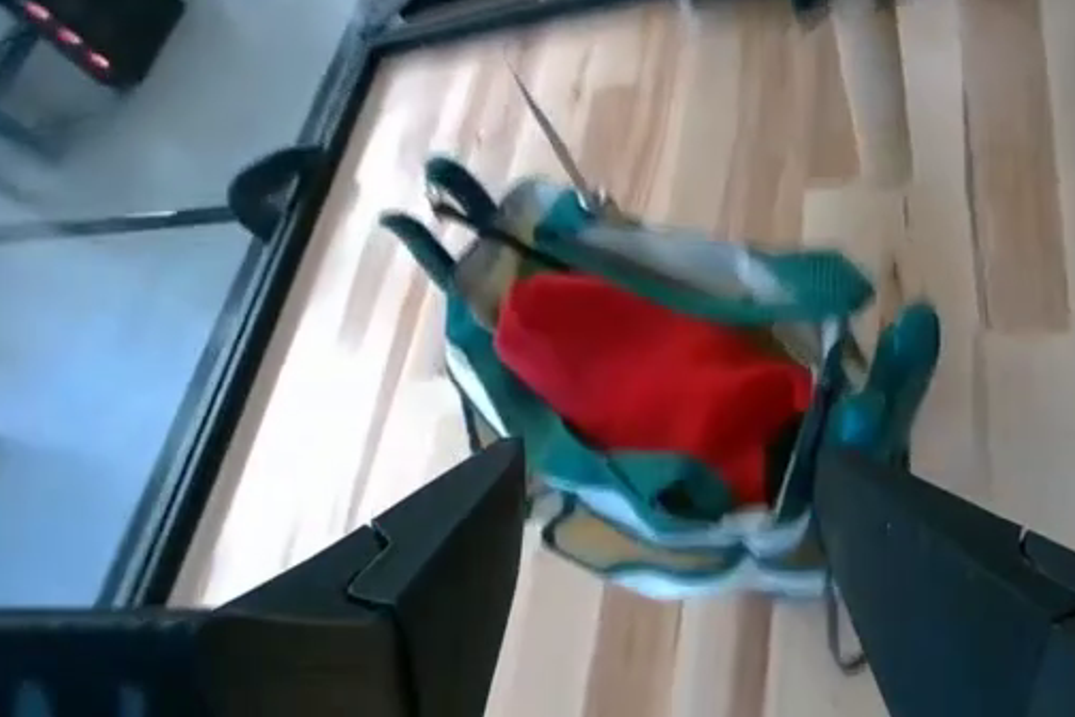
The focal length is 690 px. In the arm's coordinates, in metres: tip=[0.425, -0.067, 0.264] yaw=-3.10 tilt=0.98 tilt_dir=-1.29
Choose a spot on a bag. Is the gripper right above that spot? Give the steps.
Bag: pixel (685, 555)
Spot straight below the gripper: (821, 702)
Gap right in the picture ≈ -0.028 m
Gap up in the picture ≈ 0.030 m
Picture right, in the arm's axes = (cos(yaw), sin(yaw)) = (cos(-3.10), sin(-3.10)) = (-0.999, -0.042)
Picture up, in the arm's axes = (-sin(yaw), cos(yaw)) = (0.042, -0.999)
Move = gap right × picture right + gap up × picture up = -0.028 × (-0.999, -0.042) + 0.030 × (0.042, -0.999) = (0.029, -0.029) m
Goal = tip + move = (0.425, -0.067) + (0.029, -0.029) = (0.454, -0.096) m
Distance to move = √(0.029² + (-0.029)²) = 0.041 m
Lined up (within 0.02 m)? 0.041 ≥ 0.02, so no
